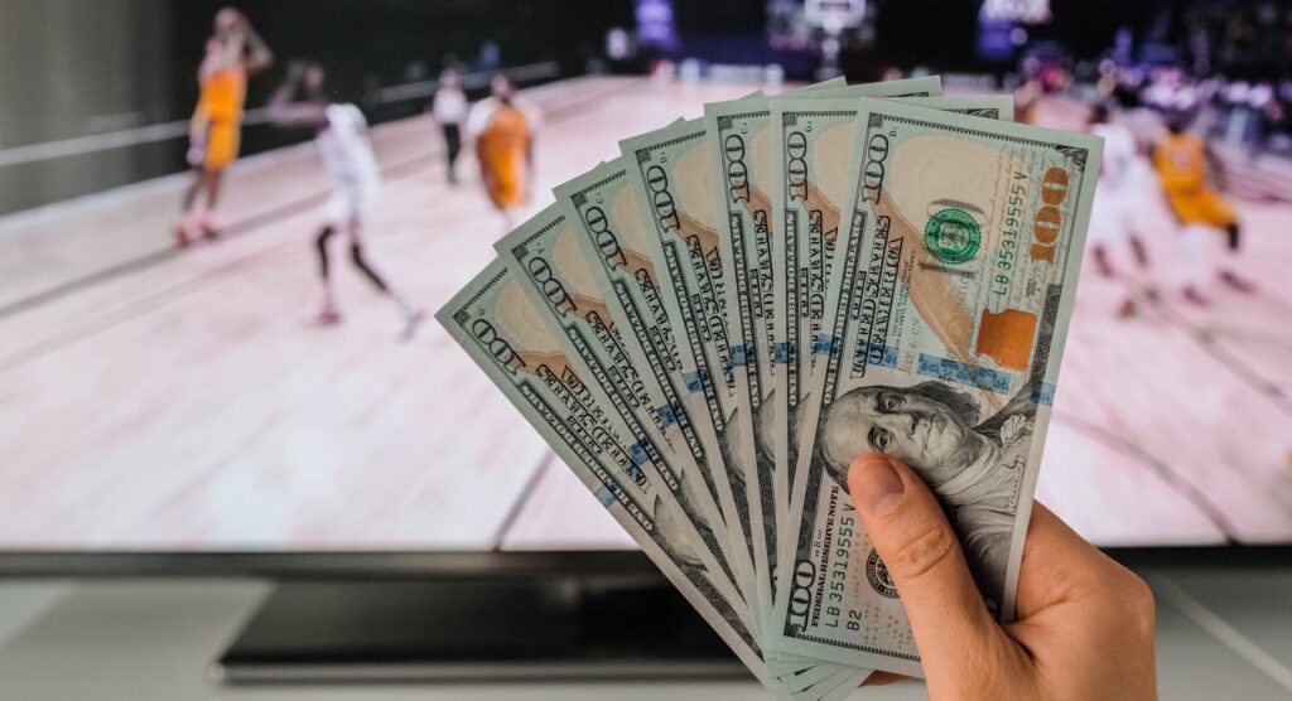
The camera's distance to the hundred dollar bill at column 933, row 359 comes out to 34.2 cm.
Relative to the camera, the surface at column 738, row 385 sits at a depth of 34.6 cm.
From where the picture was taken, the surface at column 962, row 131 is about 33.9 cm away.
